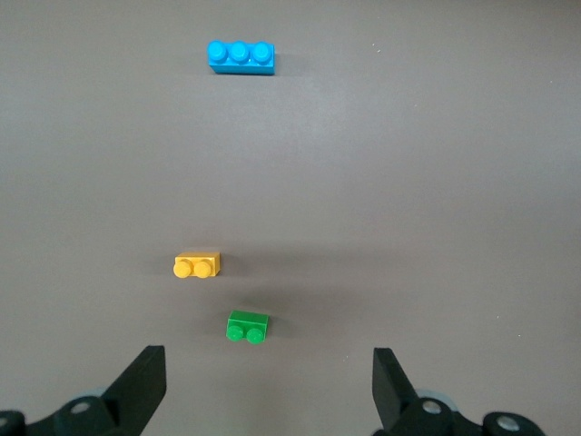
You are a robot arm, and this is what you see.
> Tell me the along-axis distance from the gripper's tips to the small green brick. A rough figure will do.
377 mm
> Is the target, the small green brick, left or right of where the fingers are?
left
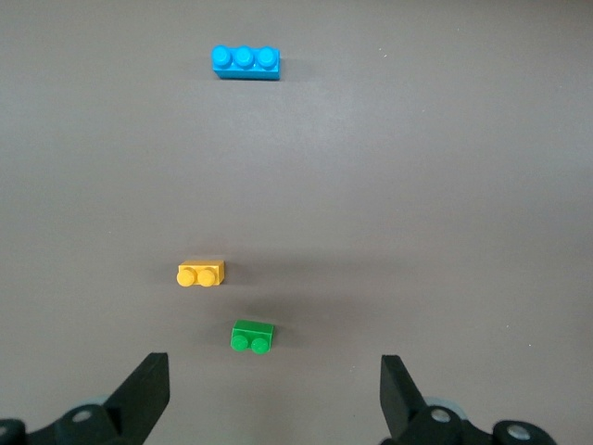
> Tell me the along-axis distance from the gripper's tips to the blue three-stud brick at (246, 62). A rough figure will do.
350 mm
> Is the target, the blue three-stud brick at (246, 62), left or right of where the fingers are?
left
